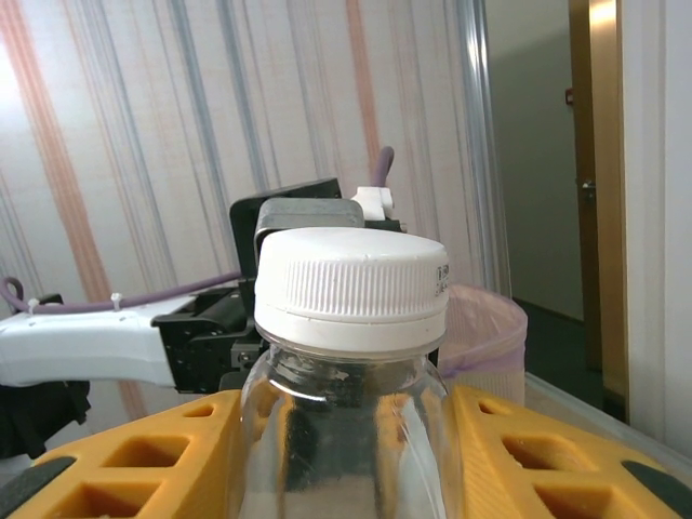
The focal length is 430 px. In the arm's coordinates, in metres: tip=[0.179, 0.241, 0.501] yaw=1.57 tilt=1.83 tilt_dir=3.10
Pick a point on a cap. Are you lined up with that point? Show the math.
Cap: at (351, 280)
Where the gripper would land if lowered vertically: (346, 410)
Gap right in the image ≈ 0.006 m
Gap up in the image ≈ -0.013 m, after correcting for the viewing angle (in raw pixels, the point is above the landing spot)
Image right, in the arm's axes = (cos(yaw), sin(yaw)) = (cos(1.57), sin(1.57)) = (0.001, 1.000)
Image up, in the arm's axes = (-sin(yaw), cos(yaw)) = (-1.000, 0.001)
Move = gap right × image right + gap up × image up = 0.006 × (0.001, 1.000) + (-0.013) × (-1.000, 0.001) = (0.013, 0.006) m
Target = tip + move = (0.179, 0.241) + (0.013, 0.006) = (0.192, 0.247) m
Distance to move = √(0.013² + 0.006²) = 0.014 m
Lined up (within 0.02 m)? 0.014 < 0.02, so yes
